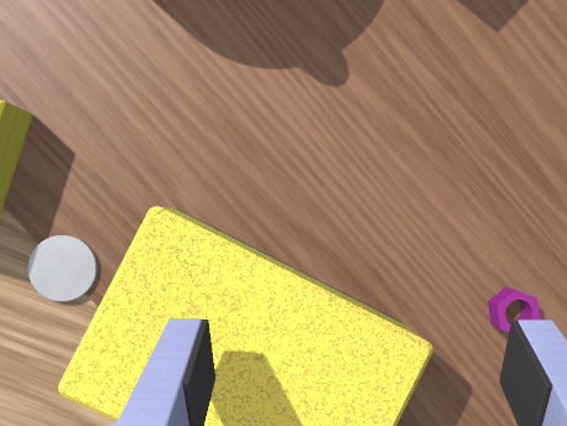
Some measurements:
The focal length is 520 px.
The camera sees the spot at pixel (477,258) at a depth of 20.3 cm.
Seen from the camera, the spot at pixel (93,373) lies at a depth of 16.1 cm.
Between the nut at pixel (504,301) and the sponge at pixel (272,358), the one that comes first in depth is the sponge.
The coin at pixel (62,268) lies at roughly 19.4 cm from the camera.
